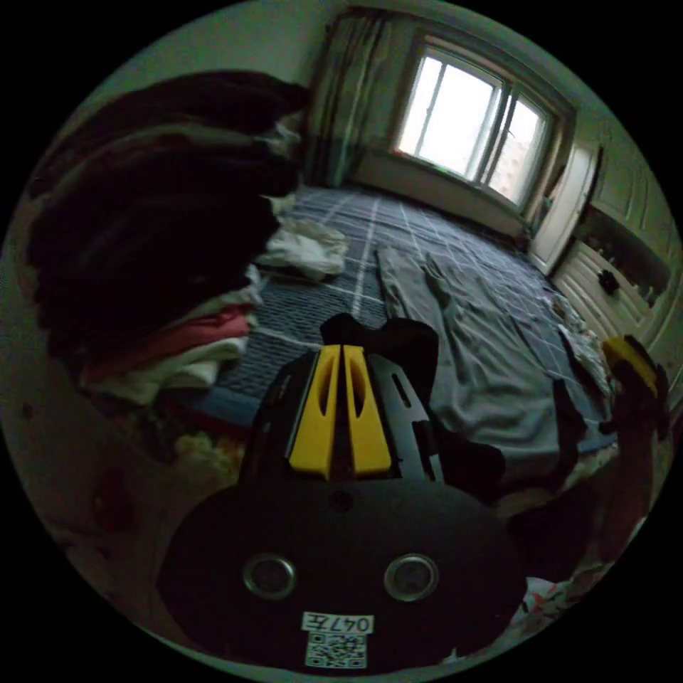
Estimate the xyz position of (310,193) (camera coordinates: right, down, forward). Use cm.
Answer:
(-22.3, -101.8, 109.5)

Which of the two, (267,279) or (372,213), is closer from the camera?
(267,279)

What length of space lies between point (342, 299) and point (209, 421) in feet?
1.066

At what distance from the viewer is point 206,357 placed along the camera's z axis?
239 mm

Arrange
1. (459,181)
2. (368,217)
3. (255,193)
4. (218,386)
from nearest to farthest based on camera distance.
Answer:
(255,193)
(218,386)
(368,217)
(459,181)

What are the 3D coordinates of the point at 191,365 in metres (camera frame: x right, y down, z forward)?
(-0.206, 0.024, 0.224)

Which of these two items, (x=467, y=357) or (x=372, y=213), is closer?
(x=467, y=357)

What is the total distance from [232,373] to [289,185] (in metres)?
0.265

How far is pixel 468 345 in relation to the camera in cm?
40.7

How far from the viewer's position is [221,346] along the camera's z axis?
247 mm

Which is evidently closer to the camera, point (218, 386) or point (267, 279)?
point (218, 386)

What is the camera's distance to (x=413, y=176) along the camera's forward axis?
4.829 feet

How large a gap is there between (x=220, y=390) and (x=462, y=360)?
43.4 centimetres

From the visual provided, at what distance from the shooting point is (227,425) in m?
0.221

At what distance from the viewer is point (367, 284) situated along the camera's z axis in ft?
1.553

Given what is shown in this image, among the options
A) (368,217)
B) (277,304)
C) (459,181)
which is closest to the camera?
(277,304)

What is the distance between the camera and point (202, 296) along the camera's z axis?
0.781 ft

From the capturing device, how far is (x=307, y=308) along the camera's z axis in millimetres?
374

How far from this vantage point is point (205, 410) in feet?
0.723

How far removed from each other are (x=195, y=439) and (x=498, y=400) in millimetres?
517

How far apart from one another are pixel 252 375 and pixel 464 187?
2449 millimetres

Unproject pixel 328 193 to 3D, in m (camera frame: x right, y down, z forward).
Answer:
(-0.114, -1.112, 1.198)

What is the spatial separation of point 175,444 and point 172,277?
22.3 centimetres
